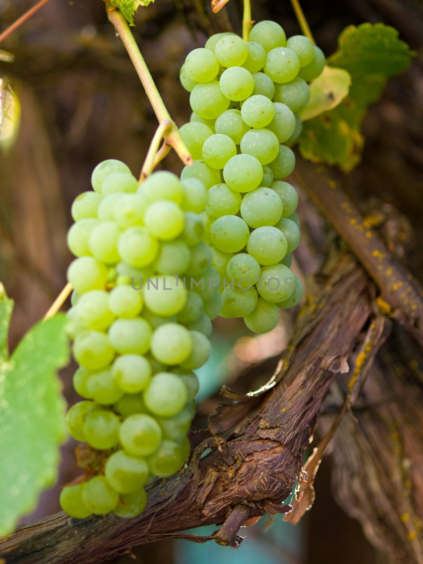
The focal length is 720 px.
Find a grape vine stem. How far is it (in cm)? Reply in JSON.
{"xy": [149, 84], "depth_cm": 28.3}
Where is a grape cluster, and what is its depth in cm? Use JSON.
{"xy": [136, 331], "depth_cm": 23.8}
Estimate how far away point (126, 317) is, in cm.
24.2
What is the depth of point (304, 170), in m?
0.39
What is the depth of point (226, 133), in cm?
29.3
